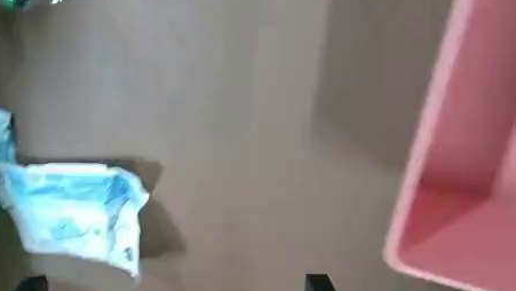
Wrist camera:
Query: Distance from the end of the fingers to the pink box located at (482,220), please. Round it.
Result: My estimate: 27cm.
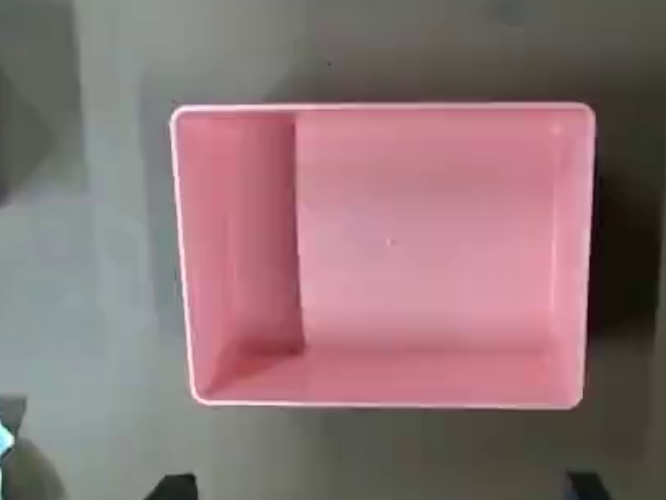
Query: Distance from the end of the fingers to the pink box located at (384,255), please. Round it.
Result: My estimate: 44cm.
